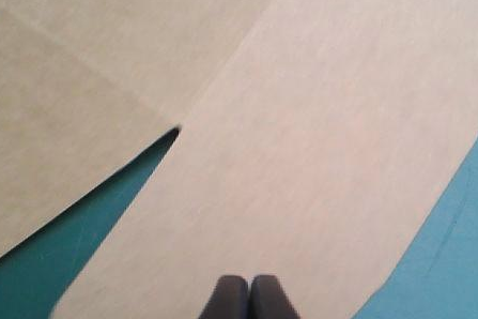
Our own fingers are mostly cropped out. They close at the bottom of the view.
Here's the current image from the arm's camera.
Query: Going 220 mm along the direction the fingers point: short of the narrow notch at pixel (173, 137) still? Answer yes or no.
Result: No.
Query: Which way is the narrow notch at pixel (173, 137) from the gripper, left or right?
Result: Left.
